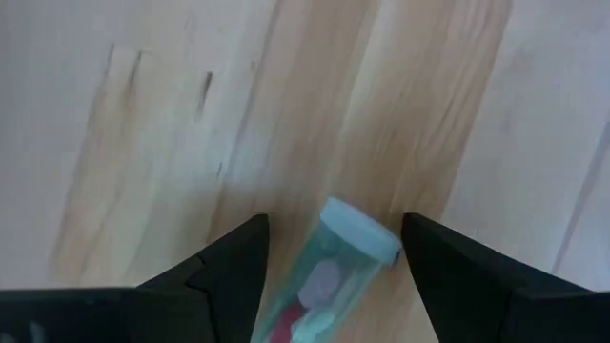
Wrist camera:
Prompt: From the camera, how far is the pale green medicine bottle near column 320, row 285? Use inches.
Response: 4.2

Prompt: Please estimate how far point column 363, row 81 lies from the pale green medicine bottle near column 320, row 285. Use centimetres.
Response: 7.2

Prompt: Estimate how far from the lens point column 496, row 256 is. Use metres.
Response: 0.072

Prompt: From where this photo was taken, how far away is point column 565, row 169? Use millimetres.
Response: 105

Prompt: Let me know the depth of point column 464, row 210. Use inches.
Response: 4.2

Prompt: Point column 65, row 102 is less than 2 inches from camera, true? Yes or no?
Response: no

